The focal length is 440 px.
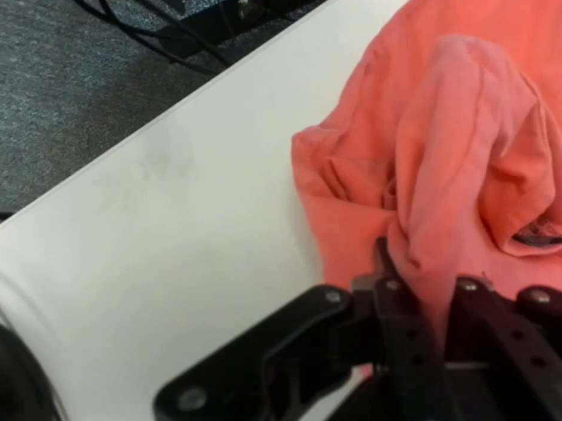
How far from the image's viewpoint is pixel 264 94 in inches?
10.96

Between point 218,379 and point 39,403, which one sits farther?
point 39,403

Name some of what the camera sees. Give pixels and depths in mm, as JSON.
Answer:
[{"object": "carpet", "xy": [29, 115], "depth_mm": 1135}, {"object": "white counter", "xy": [207, 233], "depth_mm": 308}]

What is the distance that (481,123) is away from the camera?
0.133m

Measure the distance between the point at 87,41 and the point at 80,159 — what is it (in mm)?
282

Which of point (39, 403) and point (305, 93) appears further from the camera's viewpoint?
point (39, 403)

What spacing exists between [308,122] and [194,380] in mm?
212

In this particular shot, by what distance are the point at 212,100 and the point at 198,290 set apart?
0.439ft

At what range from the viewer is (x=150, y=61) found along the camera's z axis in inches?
42.02

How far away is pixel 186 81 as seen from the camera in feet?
3.494

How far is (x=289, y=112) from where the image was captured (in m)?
0.279

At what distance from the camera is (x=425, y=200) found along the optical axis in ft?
0.437

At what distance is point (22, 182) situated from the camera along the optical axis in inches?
46.40

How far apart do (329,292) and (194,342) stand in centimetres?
23.6

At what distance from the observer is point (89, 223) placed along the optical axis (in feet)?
1.045

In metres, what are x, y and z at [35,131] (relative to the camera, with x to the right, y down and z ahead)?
(-0.602, -0.197, 1.143)

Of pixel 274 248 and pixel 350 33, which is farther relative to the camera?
pixel 274 248

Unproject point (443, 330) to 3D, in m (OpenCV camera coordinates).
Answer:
(0.048, 0.035, 0.124)
